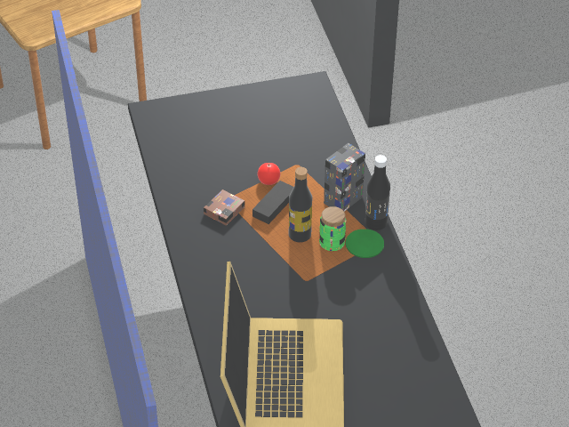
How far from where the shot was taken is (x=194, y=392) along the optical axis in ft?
13.71

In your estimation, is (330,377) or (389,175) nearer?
(330,377)

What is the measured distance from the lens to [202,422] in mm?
4106

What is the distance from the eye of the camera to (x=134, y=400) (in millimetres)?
3303

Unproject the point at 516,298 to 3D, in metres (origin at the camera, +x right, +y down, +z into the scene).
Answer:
(0.724, 0.265, 4.445)

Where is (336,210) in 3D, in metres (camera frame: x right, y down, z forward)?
(0.134, -0.008, 3.684)

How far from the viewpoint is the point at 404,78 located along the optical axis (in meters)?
5.18

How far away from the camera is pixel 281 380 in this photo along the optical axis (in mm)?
3415

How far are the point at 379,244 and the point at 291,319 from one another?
353 mm

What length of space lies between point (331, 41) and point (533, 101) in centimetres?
78.3

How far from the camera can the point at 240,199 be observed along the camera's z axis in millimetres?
3824

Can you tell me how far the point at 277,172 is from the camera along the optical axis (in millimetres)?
3871

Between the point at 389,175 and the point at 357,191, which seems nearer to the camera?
the point at 357,191

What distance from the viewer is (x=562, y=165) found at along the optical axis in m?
4.87

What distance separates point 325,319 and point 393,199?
1264mm

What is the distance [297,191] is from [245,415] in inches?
24.47
